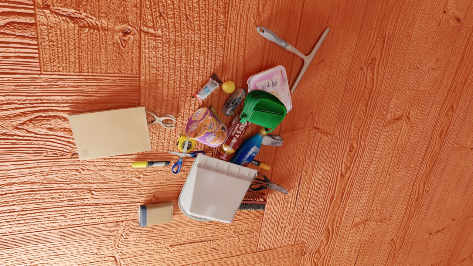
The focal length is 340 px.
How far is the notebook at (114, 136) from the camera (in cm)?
100.1
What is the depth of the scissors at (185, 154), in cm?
110.3
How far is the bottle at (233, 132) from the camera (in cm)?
112.7
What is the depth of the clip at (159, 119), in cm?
104.1
